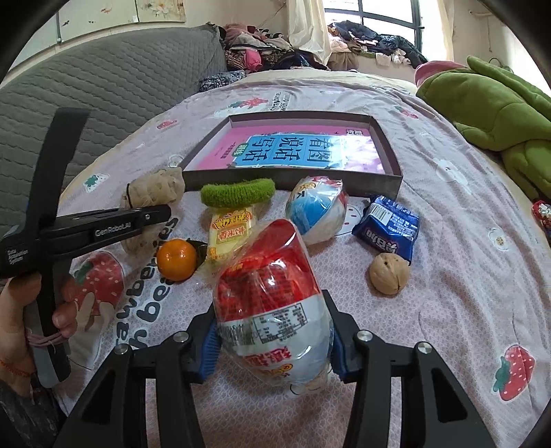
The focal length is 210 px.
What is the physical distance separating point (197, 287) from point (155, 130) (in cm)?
59.3

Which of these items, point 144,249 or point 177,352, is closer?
point 177,352

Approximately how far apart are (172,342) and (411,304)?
6.38 inches

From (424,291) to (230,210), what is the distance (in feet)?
0.614

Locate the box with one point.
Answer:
(293, 181)

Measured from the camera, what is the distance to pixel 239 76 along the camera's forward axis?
1.106 metres

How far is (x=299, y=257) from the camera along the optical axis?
9.1 centimetres

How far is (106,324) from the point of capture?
0.145m

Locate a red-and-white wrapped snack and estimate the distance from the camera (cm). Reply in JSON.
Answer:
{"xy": [271, 303], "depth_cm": 7.8}

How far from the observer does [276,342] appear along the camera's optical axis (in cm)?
7.3

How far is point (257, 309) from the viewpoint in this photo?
0.254ft

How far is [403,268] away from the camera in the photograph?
137 millimetres

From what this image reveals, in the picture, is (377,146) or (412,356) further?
(377,146)

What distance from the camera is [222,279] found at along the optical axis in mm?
89

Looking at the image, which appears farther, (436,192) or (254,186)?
(436,192)

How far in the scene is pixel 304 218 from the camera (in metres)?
0.151

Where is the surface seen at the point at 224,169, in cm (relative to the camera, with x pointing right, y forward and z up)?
(-6.1, 24.6, 8.8)

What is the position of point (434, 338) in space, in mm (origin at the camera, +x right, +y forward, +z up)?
(121, 112, -73)

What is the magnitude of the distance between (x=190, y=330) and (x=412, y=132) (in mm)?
501
